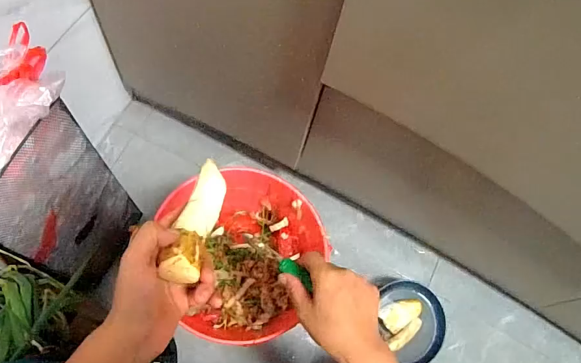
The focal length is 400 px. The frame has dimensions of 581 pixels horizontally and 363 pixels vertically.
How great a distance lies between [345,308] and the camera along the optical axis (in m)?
0.396

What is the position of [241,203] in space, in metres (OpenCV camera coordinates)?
(-0.089, 0.040, 0.727)

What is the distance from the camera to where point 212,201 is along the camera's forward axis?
1.272 feet

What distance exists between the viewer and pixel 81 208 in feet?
1.881

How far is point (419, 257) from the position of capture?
927 millimetres

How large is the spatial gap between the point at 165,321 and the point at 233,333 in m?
0.272

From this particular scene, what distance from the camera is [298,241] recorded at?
66.9cm

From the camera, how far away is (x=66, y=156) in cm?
48.5

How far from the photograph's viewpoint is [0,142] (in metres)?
0.353

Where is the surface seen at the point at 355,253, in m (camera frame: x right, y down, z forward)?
(0.160, 0.171, 0.950)

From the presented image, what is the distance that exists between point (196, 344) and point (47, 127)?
555mm

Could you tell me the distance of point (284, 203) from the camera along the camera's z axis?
679mm

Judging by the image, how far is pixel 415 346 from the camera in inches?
30.50

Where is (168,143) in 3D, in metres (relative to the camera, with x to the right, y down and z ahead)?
(-0.300, -0.099, 0.960)

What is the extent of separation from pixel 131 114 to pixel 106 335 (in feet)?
2.616
